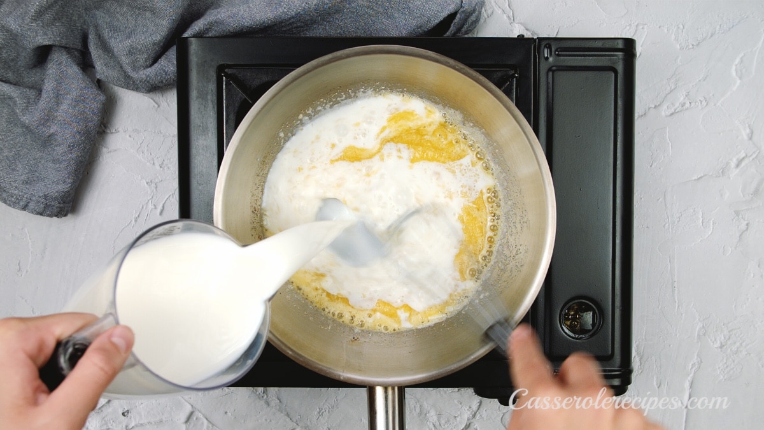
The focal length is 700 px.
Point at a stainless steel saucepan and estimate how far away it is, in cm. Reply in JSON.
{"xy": [510, 244], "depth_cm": 53.2}
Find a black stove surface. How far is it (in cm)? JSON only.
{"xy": [563, 129], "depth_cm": 55.3}
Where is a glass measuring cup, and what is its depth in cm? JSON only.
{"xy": [114, 315], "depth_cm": 37.0}
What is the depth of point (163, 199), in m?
0.633
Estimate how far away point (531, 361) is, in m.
0.449
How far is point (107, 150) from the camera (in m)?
0.635
